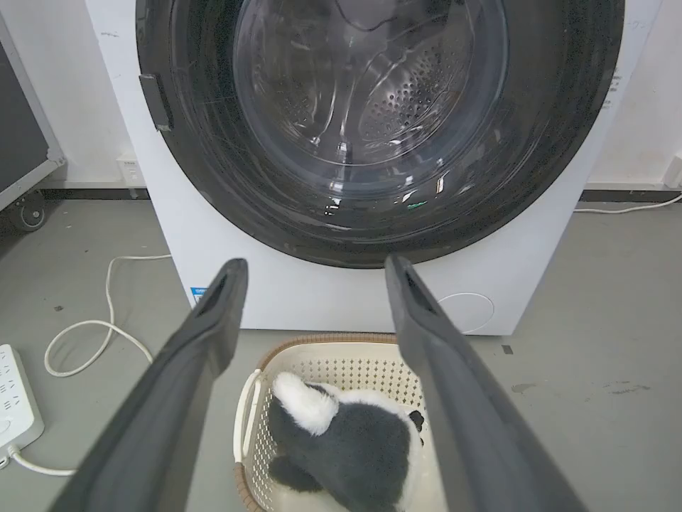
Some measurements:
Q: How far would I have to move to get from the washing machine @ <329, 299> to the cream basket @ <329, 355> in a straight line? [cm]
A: Roughly 11.3 cm
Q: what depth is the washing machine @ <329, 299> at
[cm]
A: Roughly 61.3 cm
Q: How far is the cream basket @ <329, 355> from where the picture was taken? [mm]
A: Roughly 527 mm
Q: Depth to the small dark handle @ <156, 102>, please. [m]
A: Roughly 0.370 m
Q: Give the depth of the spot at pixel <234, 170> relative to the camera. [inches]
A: Roughly 16.9 in
